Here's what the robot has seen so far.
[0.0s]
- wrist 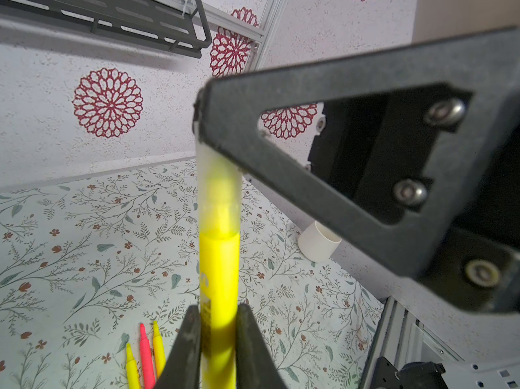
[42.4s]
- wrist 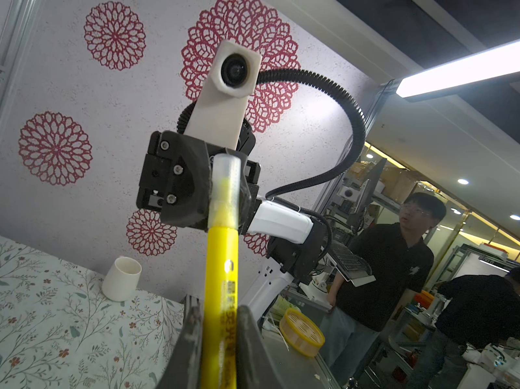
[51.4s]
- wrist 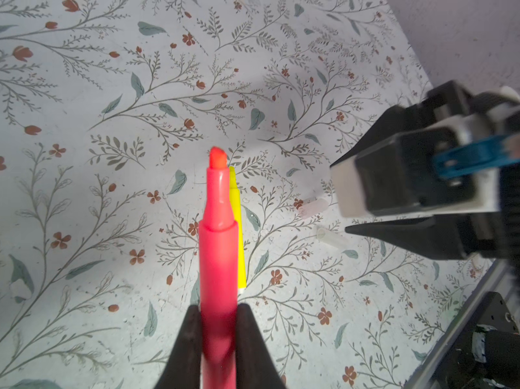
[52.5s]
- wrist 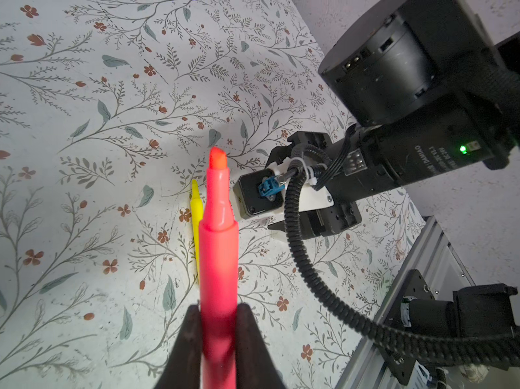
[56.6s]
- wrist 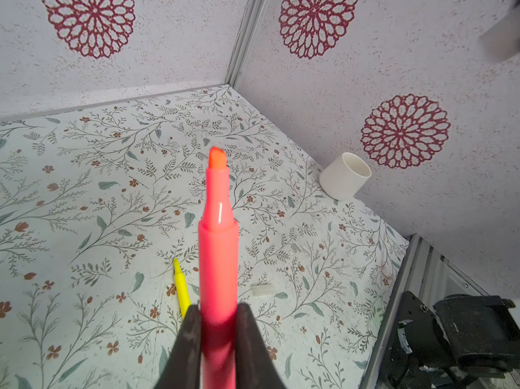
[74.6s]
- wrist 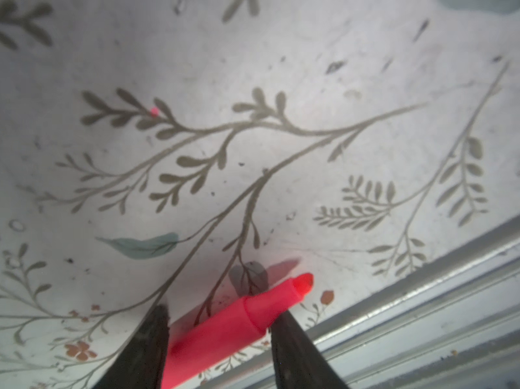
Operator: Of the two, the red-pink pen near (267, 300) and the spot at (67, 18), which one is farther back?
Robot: the red-pink pen near (267, 300)
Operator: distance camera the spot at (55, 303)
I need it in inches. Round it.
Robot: approximately 3 inches
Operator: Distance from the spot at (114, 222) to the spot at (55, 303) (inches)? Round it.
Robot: approximately 2 inches
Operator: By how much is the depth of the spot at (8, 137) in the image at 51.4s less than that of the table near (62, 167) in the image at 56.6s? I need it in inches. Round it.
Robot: 7 inches
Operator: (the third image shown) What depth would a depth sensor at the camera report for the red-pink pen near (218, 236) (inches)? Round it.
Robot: approximately 3 inches
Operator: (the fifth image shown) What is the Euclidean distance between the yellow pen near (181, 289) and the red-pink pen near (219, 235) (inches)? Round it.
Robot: approximately 11 inches
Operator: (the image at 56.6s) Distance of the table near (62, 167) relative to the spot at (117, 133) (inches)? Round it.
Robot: approximately 5 inches
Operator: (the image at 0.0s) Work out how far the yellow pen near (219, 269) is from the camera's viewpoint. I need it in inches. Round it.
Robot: approximately 3 inches
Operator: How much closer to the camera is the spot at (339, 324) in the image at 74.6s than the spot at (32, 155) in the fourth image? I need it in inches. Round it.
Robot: 3 inches
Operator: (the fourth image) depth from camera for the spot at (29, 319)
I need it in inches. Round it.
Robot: approximately 6 inches
